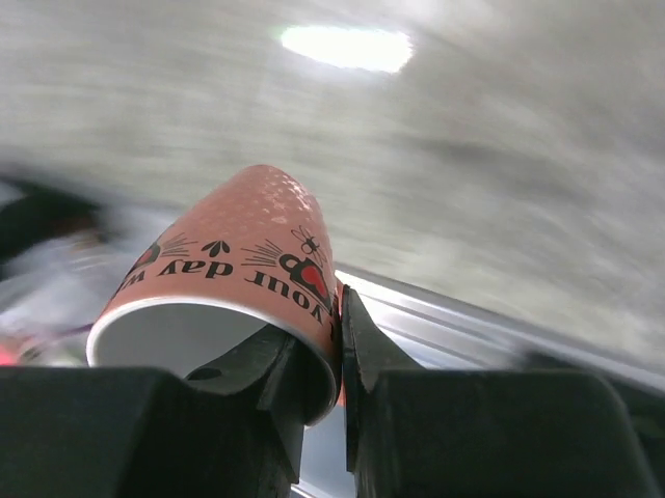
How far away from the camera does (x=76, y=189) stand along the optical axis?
0.473 meters

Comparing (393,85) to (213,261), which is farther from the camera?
(393,85)

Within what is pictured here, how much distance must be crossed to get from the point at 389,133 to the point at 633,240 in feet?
0.463

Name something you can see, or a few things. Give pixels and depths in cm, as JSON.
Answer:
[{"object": "cup", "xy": [234, 272], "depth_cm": 10.3}]

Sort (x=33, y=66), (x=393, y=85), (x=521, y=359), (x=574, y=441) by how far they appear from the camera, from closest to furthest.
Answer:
(x=574, y=441) < (x=393, y=85) < (x=521, y=359) < (x=33, y=66)

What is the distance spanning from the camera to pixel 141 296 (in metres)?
0.098

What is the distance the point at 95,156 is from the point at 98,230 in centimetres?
12.3

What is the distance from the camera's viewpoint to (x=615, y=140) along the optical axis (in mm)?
186

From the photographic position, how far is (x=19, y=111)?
0.435m

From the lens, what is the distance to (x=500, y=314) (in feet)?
0.903

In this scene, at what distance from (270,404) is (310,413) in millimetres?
55

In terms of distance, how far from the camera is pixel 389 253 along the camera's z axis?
0.293m

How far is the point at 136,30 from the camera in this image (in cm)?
28.9

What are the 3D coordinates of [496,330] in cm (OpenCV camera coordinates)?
(10.9, 5.8, 28.4)

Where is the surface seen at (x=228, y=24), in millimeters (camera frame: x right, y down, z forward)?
(-69, -138, 249)

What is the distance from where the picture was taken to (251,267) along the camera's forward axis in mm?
106

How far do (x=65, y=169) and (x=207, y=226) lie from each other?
0.442 metres

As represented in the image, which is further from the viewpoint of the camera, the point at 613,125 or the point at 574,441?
the point at 613,125
